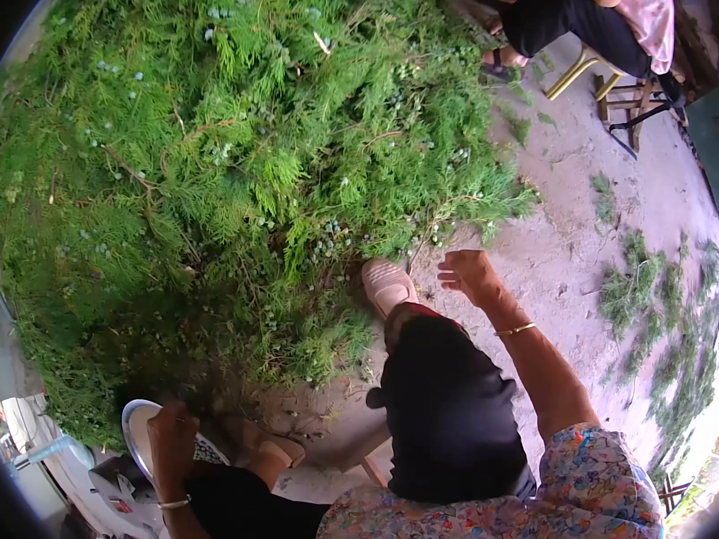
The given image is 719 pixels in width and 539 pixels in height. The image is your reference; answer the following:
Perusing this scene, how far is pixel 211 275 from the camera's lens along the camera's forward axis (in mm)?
611

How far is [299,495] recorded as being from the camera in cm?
61.2

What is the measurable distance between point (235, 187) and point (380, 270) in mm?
339

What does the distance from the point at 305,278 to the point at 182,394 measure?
1.774ft

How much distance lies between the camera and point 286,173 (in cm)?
51.7

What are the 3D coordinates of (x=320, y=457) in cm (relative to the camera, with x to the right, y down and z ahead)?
(-11.3, 50.9, 61.9)

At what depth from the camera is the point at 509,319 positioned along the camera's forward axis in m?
0.34

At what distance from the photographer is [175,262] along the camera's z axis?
57.8 centimetres

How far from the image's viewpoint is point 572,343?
0.59 meters

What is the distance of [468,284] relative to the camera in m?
0.40

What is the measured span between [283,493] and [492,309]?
2.586ft

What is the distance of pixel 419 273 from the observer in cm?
62.4

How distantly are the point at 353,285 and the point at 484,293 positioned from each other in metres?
0.32

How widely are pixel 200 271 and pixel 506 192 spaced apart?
2.608 feet

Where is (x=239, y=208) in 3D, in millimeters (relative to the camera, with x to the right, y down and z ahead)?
(-244, -119, 512)

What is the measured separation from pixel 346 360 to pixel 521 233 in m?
0.53

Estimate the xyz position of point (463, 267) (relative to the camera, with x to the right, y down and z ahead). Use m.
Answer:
(0.164, -0.003, 0.419)

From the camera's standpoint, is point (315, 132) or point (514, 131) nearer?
point (315, 132)

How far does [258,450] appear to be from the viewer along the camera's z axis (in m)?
0.53

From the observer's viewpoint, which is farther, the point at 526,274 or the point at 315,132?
the point at 526,274
